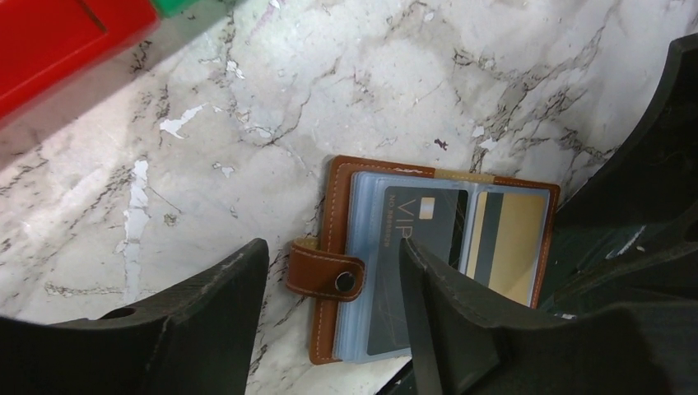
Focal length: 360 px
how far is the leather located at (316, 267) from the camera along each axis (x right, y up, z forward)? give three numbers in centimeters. (-1.6, -2.9, 16.1)
